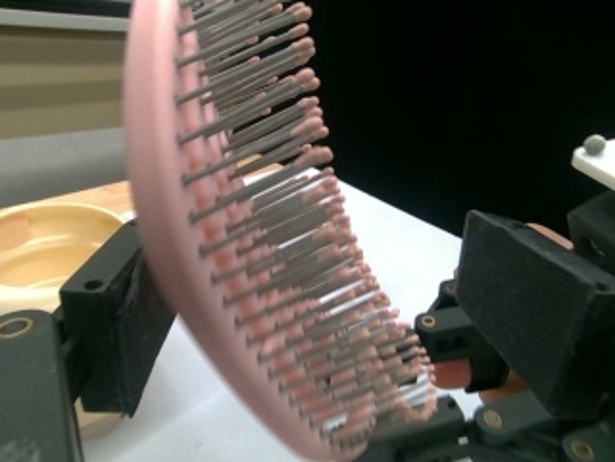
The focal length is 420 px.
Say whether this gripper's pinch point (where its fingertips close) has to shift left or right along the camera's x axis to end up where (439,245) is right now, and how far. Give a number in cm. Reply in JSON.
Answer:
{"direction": "right", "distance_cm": 15.0}

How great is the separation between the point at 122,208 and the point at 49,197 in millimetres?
1453

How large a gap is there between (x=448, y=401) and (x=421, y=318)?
4.4 cm

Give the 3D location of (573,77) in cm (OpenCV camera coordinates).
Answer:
(53.7, -31.0, 88.0)

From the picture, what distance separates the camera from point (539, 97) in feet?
3.04

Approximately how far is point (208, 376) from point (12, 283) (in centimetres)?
13.5

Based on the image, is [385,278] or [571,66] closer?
[385,278]

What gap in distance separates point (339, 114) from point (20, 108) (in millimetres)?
1042

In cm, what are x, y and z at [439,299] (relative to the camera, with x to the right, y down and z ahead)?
(5.5, 2.9, 17.8)

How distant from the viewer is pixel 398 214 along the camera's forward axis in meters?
0.54

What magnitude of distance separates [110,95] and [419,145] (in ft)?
3.75

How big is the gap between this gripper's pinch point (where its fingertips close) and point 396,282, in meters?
0.32

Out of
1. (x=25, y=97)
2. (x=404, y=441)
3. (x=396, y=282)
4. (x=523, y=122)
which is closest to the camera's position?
(x=404, y=441)

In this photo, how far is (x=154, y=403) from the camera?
251mm

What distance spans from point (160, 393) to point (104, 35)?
4.982 feet

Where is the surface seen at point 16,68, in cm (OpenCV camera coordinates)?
(-91.9, -51.3, 124.2)

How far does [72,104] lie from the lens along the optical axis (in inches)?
56.08

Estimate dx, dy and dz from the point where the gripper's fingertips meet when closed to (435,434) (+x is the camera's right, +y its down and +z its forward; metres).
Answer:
(0.038, 0.061, 0.019)

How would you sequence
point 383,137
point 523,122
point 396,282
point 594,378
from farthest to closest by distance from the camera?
1. point 383,137
2. point 523,122
3. point 396,282
4. point 594,378

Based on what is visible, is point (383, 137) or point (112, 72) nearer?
point (383, 137)

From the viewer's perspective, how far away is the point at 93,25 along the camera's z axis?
1.32m

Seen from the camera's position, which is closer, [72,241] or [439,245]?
[72,241]

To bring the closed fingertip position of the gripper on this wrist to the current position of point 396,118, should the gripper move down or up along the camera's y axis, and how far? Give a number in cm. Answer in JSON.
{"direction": "up", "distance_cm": 30.2}

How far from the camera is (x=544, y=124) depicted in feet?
3.08

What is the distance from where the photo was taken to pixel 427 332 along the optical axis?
166 millimetres

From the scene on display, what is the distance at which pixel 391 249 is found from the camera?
1.537ft

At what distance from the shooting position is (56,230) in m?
0.24
